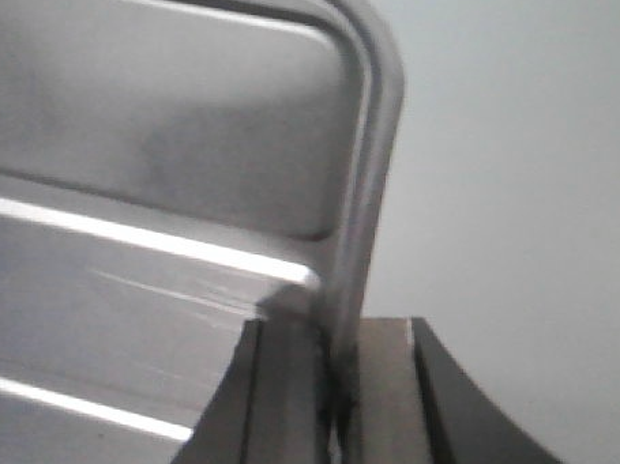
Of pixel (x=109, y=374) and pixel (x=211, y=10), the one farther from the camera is pixel (x=109, y=374).
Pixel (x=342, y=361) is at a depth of 4.2 in.
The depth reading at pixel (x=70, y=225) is 5.0 in.
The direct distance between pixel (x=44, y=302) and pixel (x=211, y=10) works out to 2.7 in.
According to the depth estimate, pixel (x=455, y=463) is 2.9 in from the camera.
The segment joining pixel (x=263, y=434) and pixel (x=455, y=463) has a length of 0.9 in.
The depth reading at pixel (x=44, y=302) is 5.3 in.
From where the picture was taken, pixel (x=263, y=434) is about 3.4 in away.
